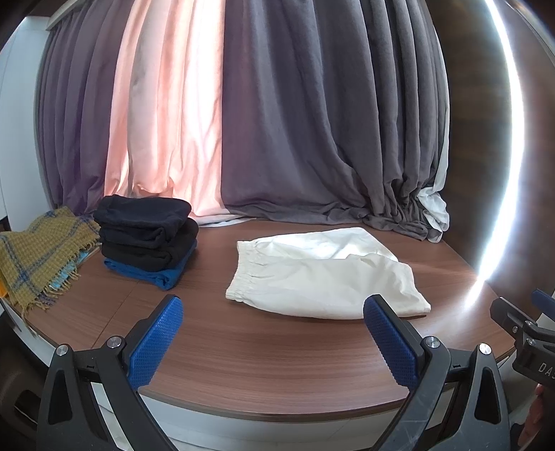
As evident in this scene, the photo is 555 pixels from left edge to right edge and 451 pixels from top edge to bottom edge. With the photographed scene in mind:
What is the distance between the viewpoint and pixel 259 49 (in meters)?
0.489

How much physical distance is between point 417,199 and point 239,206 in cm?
63.4

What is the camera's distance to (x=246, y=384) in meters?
0.249

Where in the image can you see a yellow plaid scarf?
[36, 252]

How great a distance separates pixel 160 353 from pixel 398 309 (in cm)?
41.7

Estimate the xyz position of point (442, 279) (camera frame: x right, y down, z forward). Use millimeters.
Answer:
(429, 135, 438)

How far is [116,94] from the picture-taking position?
0.504 metres

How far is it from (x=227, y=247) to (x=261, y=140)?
33.2 centimetres

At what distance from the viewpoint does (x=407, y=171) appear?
571 mm

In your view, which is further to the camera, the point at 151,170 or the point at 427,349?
the point at 151,170

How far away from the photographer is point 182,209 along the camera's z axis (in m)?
0.520

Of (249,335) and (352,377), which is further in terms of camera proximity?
(249,335)

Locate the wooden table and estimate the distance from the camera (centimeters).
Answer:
(260,352), 30.4 centimeters

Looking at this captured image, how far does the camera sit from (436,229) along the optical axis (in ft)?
1.975

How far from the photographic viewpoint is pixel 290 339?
32.7cm

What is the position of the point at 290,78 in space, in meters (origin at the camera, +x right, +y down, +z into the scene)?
(0.043, -0.472, 0.587)

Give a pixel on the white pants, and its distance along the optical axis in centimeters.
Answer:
[325,277], 45.6 centimeters

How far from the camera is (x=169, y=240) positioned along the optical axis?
43.3cm

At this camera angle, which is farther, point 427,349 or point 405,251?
point 405,251

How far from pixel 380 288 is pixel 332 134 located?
0.481 m
